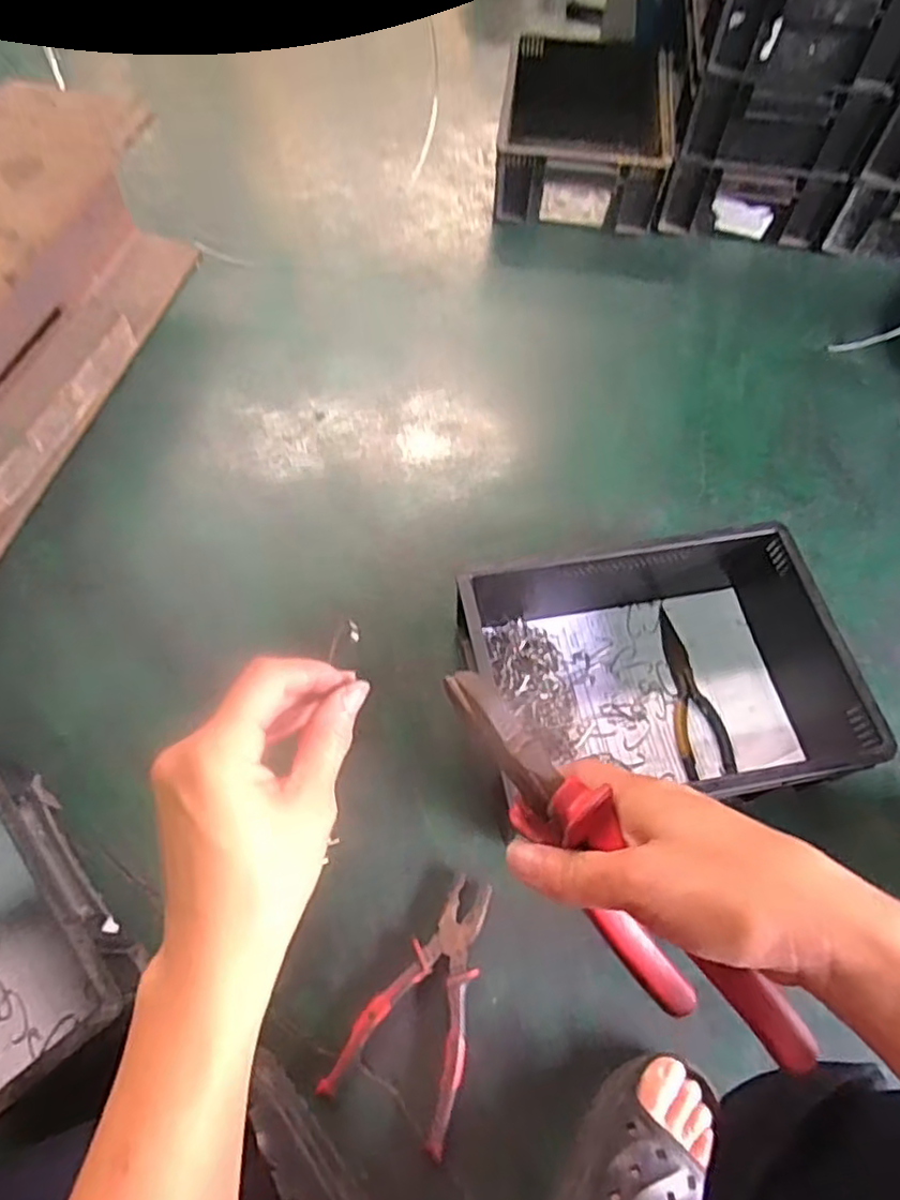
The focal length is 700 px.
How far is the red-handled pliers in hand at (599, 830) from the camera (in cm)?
28.1
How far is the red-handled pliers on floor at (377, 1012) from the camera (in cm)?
58.4
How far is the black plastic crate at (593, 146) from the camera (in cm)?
111.1
